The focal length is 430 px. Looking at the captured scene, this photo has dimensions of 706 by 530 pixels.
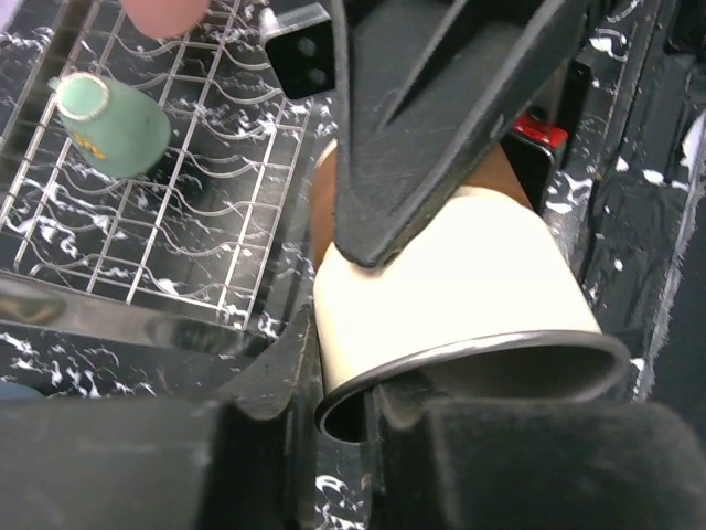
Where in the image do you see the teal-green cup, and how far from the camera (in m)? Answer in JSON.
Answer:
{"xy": [116, 124], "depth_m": 0.356}

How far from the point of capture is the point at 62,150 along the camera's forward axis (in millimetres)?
474

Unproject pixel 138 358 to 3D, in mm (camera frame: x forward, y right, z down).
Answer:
(406, -195, 85)

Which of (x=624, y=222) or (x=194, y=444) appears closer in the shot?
(x=194, y=444)

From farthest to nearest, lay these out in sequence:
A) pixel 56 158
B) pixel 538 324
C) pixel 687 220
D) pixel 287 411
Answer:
pixel 56 158, pixel 687 220, pixel 538 324, pixel 287 411

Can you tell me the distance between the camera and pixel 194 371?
0.40 meters

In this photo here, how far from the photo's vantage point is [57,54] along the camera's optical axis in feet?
1.67

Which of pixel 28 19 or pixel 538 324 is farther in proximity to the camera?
pixel 28 19

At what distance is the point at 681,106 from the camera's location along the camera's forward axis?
397 millimetres

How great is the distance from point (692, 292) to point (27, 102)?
2.320 ft

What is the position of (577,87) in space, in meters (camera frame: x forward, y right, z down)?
(0.139, 0.076, -0.059)

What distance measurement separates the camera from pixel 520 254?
10.0 centimetres

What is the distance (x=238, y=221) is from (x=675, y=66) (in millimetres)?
444

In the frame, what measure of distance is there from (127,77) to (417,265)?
20.32 inches

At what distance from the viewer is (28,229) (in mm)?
456

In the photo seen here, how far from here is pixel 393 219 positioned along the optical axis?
0.09 m

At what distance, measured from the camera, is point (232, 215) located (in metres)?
0.43

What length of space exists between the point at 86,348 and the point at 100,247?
101 mm
